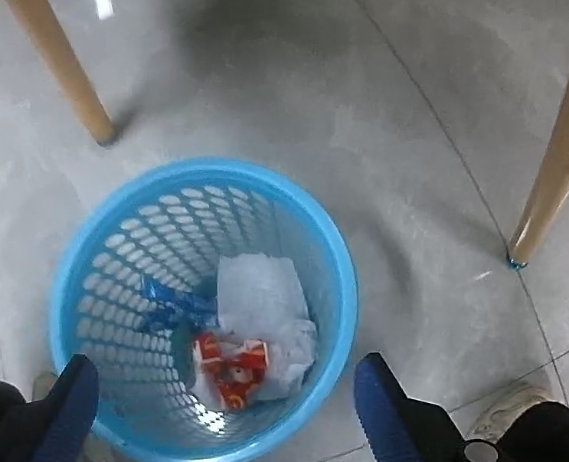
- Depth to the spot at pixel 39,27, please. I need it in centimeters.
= 46.5
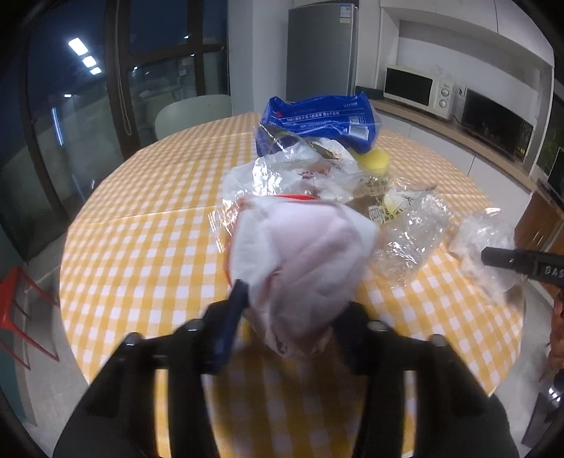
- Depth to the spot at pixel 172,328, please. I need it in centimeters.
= 12.8
